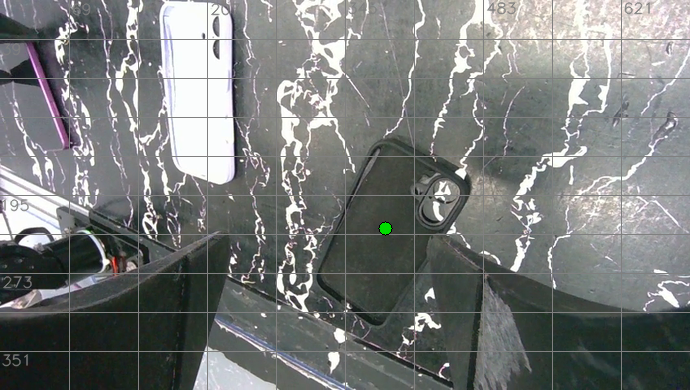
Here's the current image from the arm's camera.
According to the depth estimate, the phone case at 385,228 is 27 cm from the camera.
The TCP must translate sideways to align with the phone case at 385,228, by 4 cm right.
